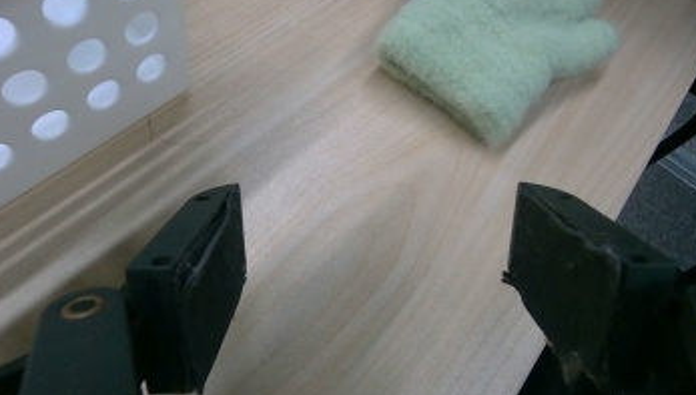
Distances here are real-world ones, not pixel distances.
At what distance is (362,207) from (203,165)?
51 millimetres

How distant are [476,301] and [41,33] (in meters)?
0.130

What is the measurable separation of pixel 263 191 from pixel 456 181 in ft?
0.215

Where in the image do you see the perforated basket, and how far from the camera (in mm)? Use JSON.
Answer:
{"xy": [43, 71], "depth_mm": 94}

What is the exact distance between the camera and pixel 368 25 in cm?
17.6

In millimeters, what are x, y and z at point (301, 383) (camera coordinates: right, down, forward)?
(-12, 48, 113)

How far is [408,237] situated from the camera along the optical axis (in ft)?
0.451

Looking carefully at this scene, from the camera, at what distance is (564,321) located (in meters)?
0.077

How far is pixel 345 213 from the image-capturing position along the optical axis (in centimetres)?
13.7

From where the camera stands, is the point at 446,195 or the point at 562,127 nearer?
the point at 446,195

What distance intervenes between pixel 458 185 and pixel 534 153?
0.123 ft

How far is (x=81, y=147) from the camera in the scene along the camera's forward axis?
12.2 centimetres

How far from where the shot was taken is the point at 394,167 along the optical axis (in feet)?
0.484

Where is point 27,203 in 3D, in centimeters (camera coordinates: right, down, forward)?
(-8.8, 0.2, 11.8)

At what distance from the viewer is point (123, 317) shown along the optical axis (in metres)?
0.061

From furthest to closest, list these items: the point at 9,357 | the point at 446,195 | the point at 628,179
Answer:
the point at 628,179
the point at 446,195
the point at 9,357

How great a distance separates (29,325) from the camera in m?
0.105

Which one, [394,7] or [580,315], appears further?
[394,7]
